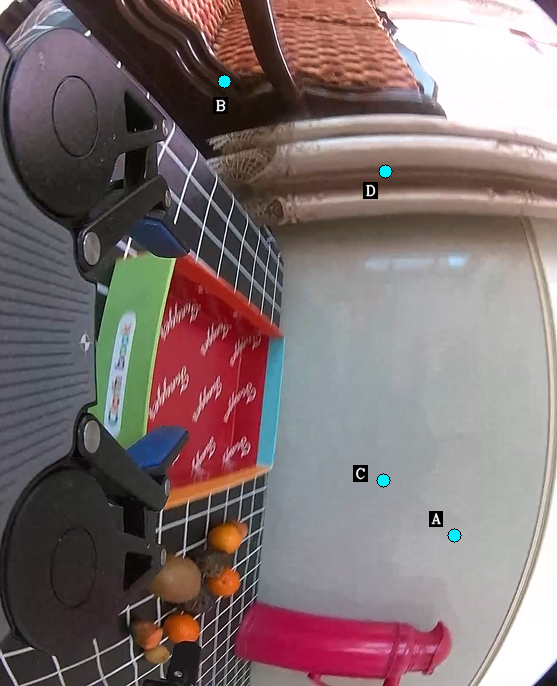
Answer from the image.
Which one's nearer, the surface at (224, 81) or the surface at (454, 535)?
the surface at (454, 535)
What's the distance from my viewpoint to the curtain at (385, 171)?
about 497 mm
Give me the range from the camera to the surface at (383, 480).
about 491 mm
